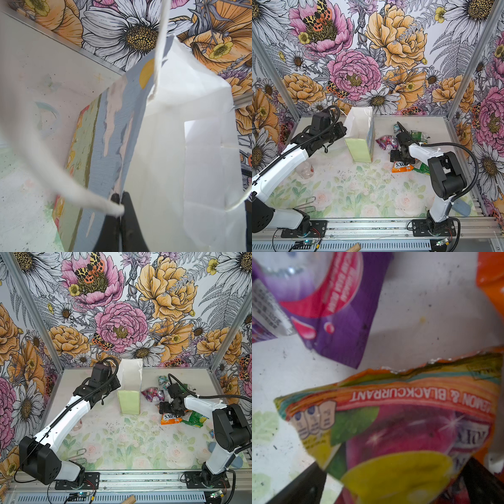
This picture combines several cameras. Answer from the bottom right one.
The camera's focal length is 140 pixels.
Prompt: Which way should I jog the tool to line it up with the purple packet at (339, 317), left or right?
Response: left

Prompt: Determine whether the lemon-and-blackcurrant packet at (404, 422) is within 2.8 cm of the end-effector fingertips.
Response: nope

